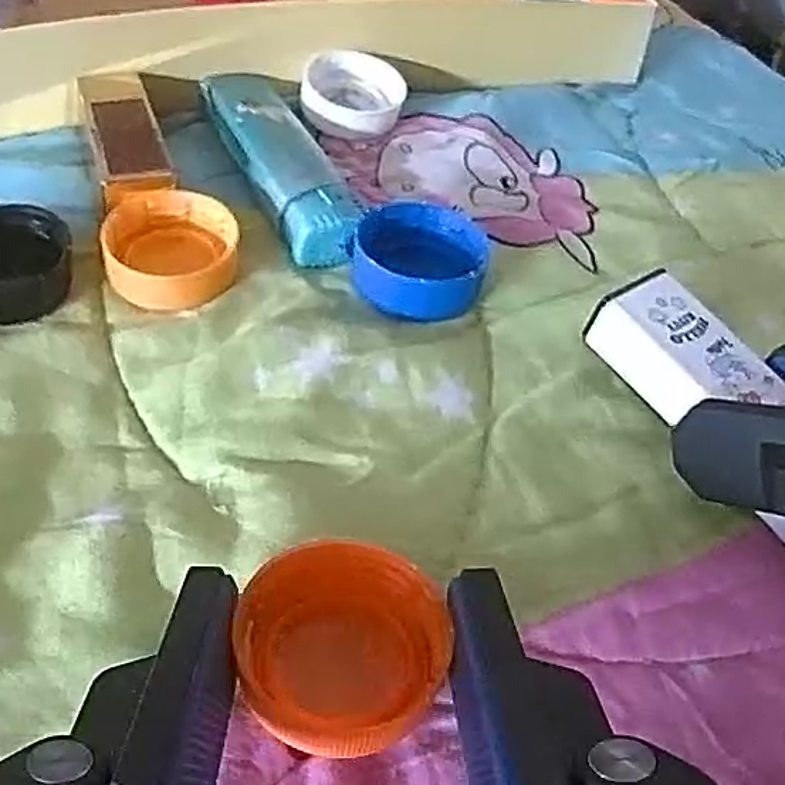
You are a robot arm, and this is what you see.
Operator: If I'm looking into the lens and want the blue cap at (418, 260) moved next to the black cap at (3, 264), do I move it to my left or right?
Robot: right
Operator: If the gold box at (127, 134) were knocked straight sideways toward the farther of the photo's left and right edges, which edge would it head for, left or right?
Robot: right
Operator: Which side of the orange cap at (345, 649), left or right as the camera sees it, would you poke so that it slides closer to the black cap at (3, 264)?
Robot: right
